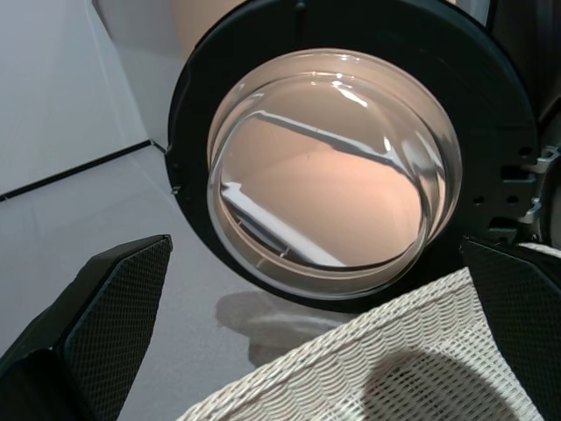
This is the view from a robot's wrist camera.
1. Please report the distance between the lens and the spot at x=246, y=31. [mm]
330 mm.
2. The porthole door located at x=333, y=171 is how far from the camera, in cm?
34 cm.
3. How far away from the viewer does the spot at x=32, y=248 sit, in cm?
117 cm.
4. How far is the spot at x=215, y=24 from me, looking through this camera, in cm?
35 cm.
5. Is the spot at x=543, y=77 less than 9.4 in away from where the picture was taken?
No.
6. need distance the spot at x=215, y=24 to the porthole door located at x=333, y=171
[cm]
19 cm.
